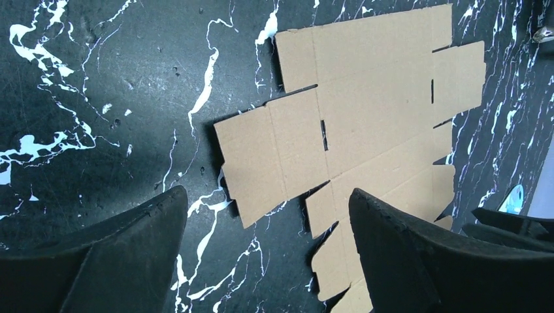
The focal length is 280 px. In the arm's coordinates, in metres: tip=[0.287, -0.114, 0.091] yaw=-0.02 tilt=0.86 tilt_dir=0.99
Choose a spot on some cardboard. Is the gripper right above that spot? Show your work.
Cardboard: at (368, 59)
Where the gripper would land: (214, 167)
Error right in the picture: about 0.158 m
Error up in the picture: about 0.092 m
Picture right, in the arm's axes = (cos(yaw), sin(yaw)) = (cos(-0.02), sin(-0.02)) = (1.000, -0.020)
Picture up, in the arm's axes = (-sin(yaw), cos(yaw)) = (0.020, 1.000)
Move = error right * picture right + error up * picture up = 0.158 * (1.000, -0.020) + 0.092 * (0.020, 1.000) = (0.160, 0.089) m
Target = tip + move = (0.287, -0.114) + (0.160, 0.089) = (0.447, -0.025) m
Distance to move = sqrt(0.160^2 + 0.089^2) = 0.183 m
Lined up (within 0.02 m)? 0.183 >= 0.02, so no
